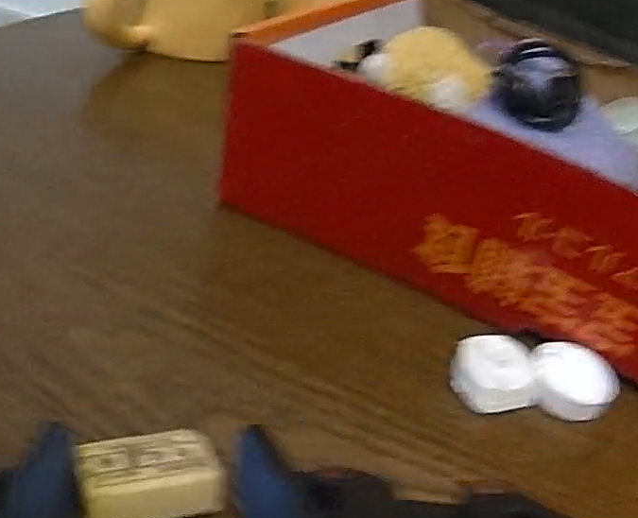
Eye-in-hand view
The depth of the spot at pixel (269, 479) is 11 centimetres.
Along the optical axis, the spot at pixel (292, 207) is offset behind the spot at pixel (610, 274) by 5 centimetres.
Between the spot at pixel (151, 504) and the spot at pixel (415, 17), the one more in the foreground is the spot at pixel (151, 504).
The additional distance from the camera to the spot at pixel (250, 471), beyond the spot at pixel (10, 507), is 3 centimetres.
